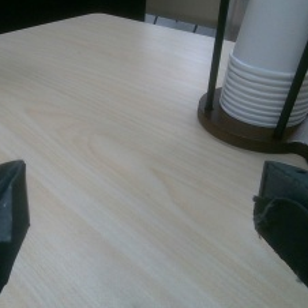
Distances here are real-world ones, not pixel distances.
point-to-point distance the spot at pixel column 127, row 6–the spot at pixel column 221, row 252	48 in
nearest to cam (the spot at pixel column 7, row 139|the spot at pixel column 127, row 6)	The spot at pixel column 7, row 139
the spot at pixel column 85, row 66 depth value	15 in
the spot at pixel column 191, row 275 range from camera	6 in
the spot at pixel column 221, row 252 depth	7 in
